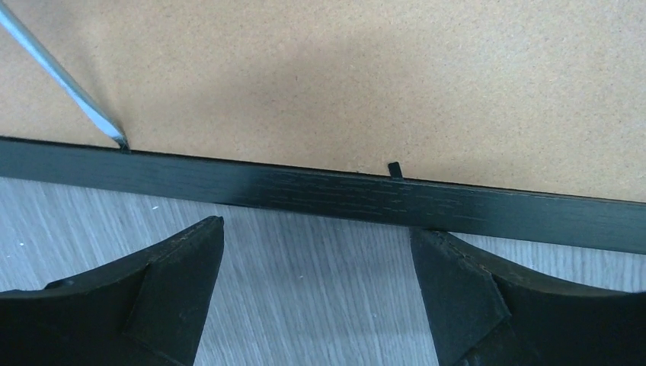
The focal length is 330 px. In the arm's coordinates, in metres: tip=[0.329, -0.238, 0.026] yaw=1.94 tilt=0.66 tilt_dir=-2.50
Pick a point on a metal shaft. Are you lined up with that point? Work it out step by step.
Metal shaft: pixel (19, 27)
Spot straight below the gripper: (321, 217)
Error right in the picture ≈ -0.134 m
Error up in the picture ≈ 0.087 m
Picture right, in the arm's axes = (cos(yaw), sin(yaw)) = (cos(1.94), sin(1.94)) = (-0.361, 0.933)
Picture up, in the arm's axes = (-sin(yaw), cos(yaw)) = (-0.933, -0.361)
Move = error right · picture right + error up · picture up = -0.134 · (-0.361, 0.933) + 0.087 · (-0.933, -0.361) = (-0.033, -0.156) m
New position = tip + move = (0.329, -0.238) + (-0.033, -0.156) = (0.296, -0.394) m
Length of the move = √((-0.033)² + (-0.156)²) = 0.159 m
Lined up (within 0.02 m)? 0.159 ≥ 0.02, so no
